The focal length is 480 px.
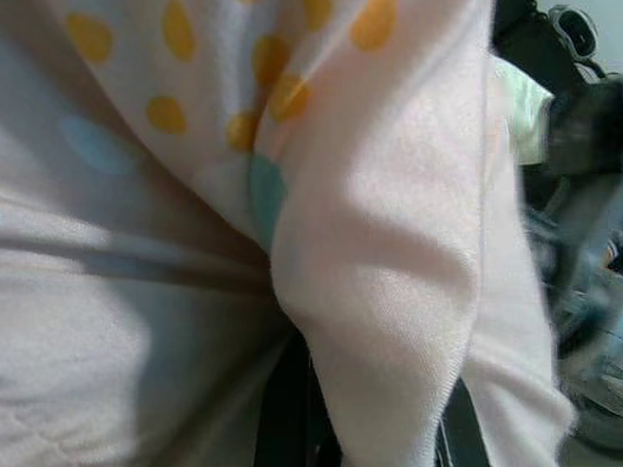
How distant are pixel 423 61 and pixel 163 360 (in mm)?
58

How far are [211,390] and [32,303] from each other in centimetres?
3.3

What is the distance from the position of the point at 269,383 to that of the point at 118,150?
43 millimetres

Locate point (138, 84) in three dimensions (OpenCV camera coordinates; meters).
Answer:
(-0.025, -0.021, 0.067)

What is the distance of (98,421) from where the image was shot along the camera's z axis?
7.0cm

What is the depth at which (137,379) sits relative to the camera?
74mm

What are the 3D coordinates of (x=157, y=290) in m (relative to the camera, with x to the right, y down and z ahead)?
(-0.025, 0.009, 0.076)

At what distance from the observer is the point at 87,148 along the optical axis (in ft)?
0.233

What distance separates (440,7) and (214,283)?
56mm

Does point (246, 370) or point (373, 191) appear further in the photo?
point (246, 370)

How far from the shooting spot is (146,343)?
0.074 metres

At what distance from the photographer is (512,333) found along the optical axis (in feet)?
0.387

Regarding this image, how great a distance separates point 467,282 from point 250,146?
1.37 inches

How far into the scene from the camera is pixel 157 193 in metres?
0.077

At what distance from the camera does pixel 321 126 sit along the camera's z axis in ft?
0.199

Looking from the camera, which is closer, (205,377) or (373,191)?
(373,191)

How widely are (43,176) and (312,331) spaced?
0.045 meters

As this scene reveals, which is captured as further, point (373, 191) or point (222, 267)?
point (222, 267)

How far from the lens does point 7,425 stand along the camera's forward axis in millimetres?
63

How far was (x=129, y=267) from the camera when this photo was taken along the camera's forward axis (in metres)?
0.075

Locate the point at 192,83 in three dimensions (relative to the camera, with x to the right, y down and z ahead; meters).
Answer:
(-0.016, -0.020, 0.064)
